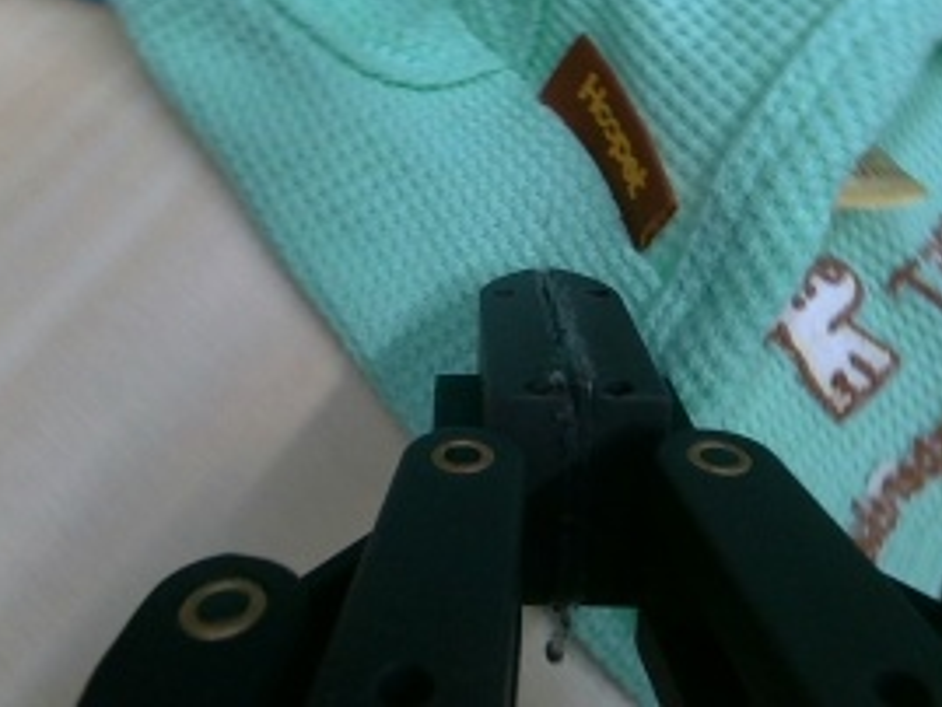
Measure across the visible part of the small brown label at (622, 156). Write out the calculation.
Actual size ≈ 2.9 cm
Opposite edges: (563, 60), (664, 224)
Size in pixels = √((664 − 563)² + (224 − 60)²) = 193 px
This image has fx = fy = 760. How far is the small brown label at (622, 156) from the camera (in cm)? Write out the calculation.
Distance = focal length × actual size ÷ size in pixels = 760 × 2.9 ÷ 193 = 11.4 cm
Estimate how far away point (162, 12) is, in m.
0.122
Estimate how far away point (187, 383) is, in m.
0.107
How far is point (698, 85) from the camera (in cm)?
11.9
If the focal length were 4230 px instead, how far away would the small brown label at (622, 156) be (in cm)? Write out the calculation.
Distance = focal length × actual size ÷ size in pixels = 4230 × 2.9 ÷ 193 = 63.6 cm
